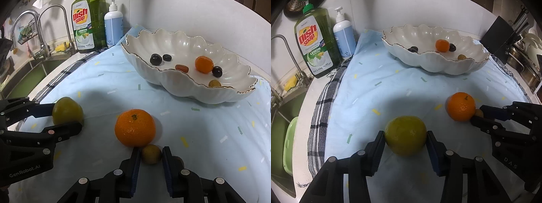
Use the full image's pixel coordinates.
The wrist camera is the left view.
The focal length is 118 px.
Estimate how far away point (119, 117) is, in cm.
12.9
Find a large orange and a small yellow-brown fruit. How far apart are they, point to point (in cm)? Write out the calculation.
Large orange: at (134, 128), depth ≈ 11.8 cm
Small yellow-brown fruit: at (151, 154), depth ≈ 11.7 cm
Difference across the image ≈ 3.2 cm
Depth difference = 11.8 − 11.7 = 0.1 cm
Straight-line distance = √(difference across the image² + depth difference²) = √(3.2² + 0.1²) = 3.2 cm
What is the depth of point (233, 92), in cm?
11.6
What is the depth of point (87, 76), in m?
0.21
